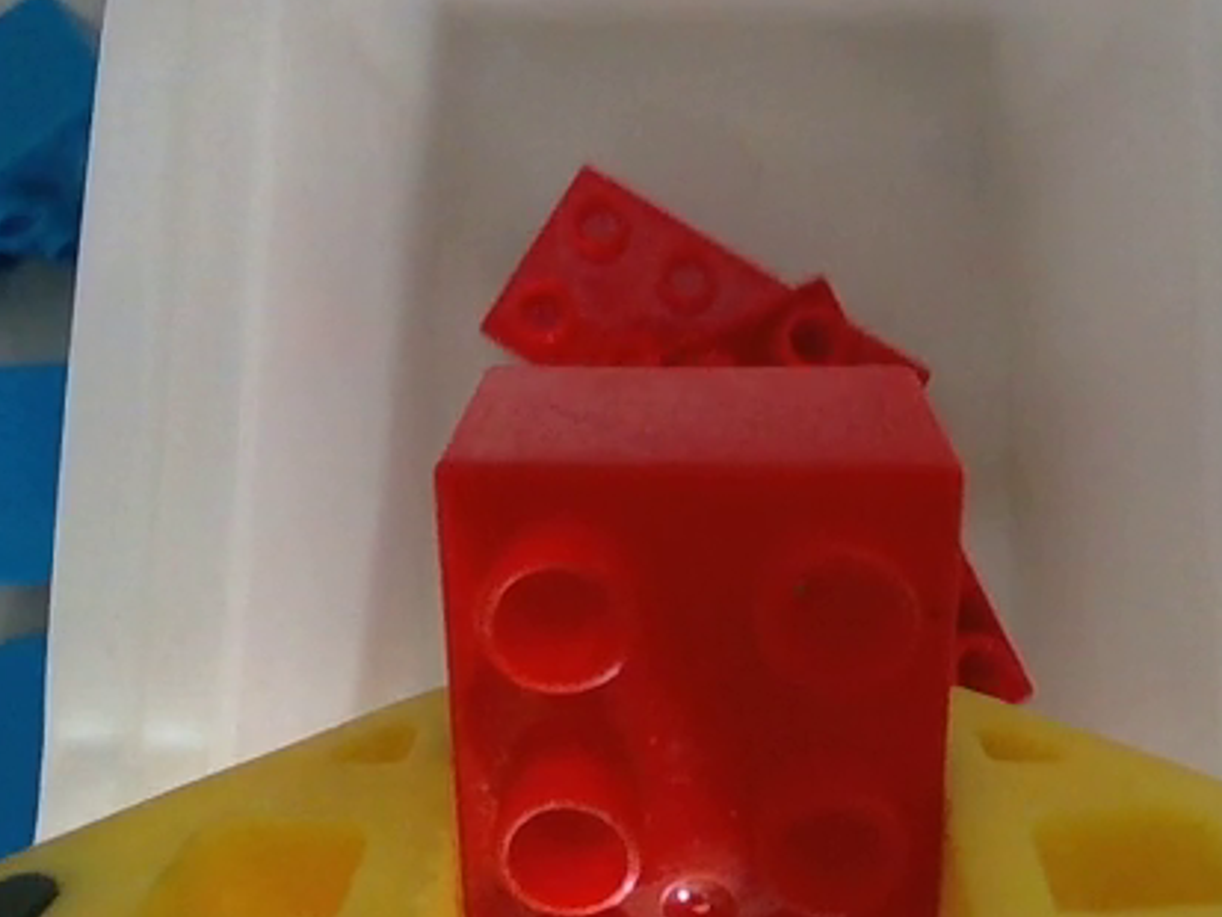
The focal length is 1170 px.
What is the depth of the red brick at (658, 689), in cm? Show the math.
Physical size ≈ 3.0 cm
Edges: (451, 689), (951, 689)
Size in pixels = 951 - 451 = 500 px
Distance = focal length · physical size / size in pixels = 1170 · 3.0 / 500 = 7.0 cm
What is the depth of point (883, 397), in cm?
7.5
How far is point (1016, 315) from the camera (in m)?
0.195
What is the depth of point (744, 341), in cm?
16.4
